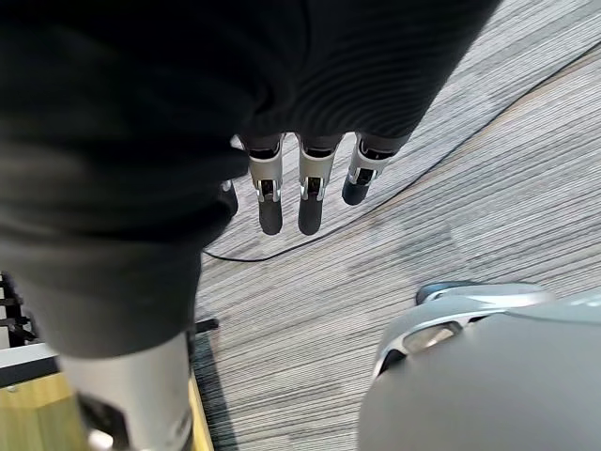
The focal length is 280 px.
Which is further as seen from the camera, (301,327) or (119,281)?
(301,327)

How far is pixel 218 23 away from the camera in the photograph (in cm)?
4.1

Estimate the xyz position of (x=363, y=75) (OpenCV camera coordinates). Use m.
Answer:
(0.016, -0.037, 0.065)

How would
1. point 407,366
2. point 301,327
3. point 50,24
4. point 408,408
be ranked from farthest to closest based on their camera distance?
point 301,327
point 407,366
point 408,408
point 50,24

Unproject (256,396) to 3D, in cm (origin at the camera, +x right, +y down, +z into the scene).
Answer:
(-8.0, 35.2, 63.3)

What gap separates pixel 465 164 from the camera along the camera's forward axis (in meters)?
0.487

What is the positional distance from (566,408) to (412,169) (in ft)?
1.628

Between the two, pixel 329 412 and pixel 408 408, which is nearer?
pixel 408 408

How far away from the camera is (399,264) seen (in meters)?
0.522

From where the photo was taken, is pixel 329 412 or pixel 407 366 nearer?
pixel 407 366

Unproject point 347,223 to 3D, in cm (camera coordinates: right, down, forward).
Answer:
(11.1, -3.0, 56.8)

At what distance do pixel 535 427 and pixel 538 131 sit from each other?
1.734 feet

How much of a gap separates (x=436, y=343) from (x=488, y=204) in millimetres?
430

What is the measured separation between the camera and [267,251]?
642 millimetres

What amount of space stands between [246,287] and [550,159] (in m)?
0.608

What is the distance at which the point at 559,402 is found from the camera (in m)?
0.074

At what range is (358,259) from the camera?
55.5cm

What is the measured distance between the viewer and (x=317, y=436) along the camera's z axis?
57.1 cm

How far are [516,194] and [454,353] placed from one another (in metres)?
0.481

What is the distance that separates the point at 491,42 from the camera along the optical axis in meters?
0.482

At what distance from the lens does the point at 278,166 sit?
13.5 centimetres

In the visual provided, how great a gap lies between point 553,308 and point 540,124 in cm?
49.3

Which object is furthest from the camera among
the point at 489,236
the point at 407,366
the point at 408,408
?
the point at 489,236
